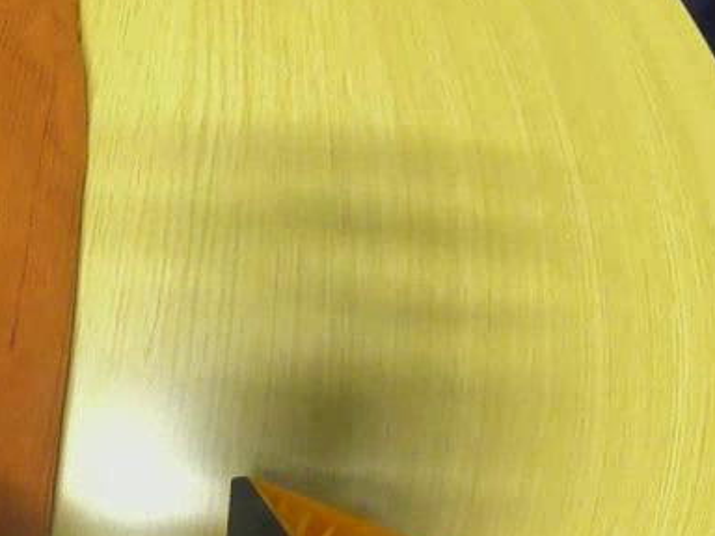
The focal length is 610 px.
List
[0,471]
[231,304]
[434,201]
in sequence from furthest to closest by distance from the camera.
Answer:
[434,201] > [231,304] > [0,471]

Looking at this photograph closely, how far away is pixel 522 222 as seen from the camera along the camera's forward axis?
252mm

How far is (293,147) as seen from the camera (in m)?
0.239

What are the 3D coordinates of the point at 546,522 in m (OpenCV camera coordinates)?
(0.087, 0.109, 0.212)

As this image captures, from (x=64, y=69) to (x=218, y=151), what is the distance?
3.22 inches

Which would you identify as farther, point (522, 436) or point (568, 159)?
point (568, 159)

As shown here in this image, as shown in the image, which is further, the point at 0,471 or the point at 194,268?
the point at 194,268

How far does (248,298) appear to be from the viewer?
212 millimetres

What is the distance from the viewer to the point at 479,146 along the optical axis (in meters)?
0.261

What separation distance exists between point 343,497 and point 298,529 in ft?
0.246

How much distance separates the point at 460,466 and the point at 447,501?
0.049 feet

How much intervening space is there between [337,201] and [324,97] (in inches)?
2.22

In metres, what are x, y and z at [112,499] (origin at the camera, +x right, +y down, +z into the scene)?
(-0.074, 0.091, 0.175)

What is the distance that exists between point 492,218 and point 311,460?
0.129m

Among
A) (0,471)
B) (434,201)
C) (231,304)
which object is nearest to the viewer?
(0,471)

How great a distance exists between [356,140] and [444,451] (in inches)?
5.59

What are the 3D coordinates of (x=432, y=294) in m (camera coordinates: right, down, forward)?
(0.030, 0.012, 0.231)

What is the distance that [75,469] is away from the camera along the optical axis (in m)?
0.175

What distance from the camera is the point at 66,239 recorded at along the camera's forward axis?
0.651 ft

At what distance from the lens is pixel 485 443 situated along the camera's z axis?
8.48 inches

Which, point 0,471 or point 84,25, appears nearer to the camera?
point 0,471

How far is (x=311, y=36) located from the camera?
0.264 m

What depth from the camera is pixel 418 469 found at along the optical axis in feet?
0.676
